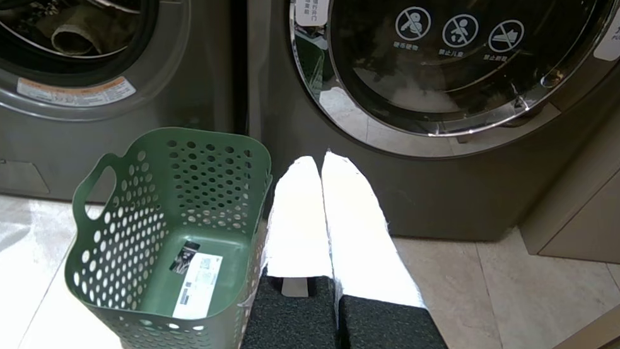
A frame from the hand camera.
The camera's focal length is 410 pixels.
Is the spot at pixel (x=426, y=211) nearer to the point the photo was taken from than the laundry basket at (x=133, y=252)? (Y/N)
N
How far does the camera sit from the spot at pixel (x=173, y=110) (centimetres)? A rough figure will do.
About 81 cm.
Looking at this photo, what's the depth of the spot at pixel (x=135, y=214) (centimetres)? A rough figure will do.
Roughly 79 cm from the viewpoint.
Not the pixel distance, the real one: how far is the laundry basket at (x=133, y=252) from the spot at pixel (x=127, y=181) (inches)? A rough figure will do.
My estimate is 6 in.
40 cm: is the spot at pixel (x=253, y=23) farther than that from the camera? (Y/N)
Y
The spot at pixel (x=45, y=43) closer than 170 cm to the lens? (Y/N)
Y
